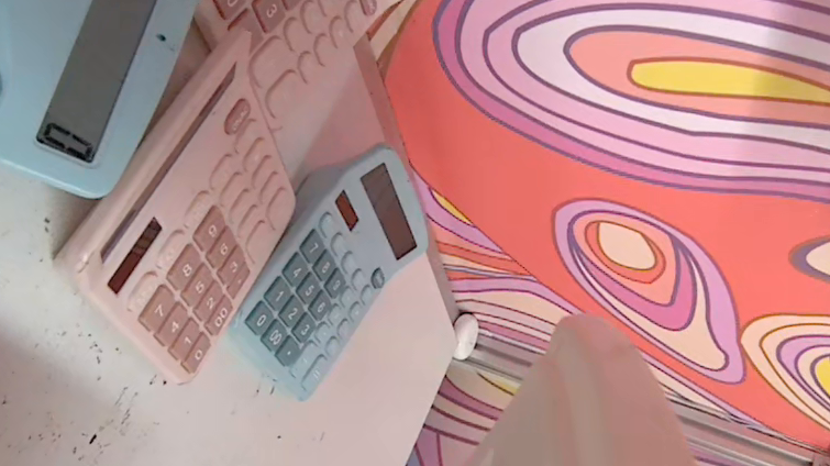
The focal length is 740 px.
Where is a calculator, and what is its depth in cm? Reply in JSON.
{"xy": [356, 231], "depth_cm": 48.5}
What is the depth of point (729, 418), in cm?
80.9
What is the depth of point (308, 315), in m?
0.469
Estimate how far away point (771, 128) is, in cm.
46.3
